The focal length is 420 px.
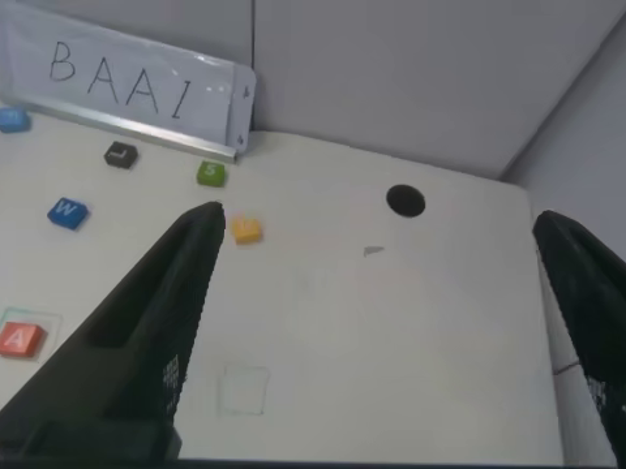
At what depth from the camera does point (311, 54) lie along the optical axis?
54.9 centimetres

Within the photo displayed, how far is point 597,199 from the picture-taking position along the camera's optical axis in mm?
492

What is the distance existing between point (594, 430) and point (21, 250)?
678 mm

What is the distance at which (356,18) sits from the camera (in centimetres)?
50.1

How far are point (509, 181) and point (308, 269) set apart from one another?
0.42 m

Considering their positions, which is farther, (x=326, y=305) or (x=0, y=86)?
(x=0, y=86)

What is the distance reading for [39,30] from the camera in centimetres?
56.9

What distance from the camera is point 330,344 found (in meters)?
0.49

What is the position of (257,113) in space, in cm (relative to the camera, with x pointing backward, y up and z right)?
(-64.1, 17.9, -8.1)

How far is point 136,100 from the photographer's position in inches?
23.35

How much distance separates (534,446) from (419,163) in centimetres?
41.6

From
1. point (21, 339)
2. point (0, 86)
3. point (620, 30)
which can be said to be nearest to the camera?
point (21, 339)

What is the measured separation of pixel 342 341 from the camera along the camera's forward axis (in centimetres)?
49.1

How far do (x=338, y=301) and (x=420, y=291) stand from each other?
11.0 centimetres

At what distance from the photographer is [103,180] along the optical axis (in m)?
0.57

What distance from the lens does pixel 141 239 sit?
532mm

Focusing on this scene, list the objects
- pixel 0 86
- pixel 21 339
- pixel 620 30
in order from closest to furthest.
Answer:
pixel 21 339, pixel 620 30, pixel 0 86

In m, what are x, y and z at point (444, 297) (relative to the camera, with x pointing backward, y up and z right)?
(-0.537, -0.082, 0.170)

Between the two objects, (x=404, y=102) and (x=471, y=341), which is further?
(x=404, y=102)

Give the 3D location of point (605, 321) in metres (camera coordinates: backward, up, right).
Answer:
(-0.087, -0.019, 0.064)

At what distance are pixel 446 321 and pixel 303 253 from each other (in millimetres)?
201

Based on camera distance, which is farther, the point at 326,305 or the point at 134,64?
the point at 134,64

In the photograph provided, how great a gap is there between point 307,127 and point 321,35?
0.15 m
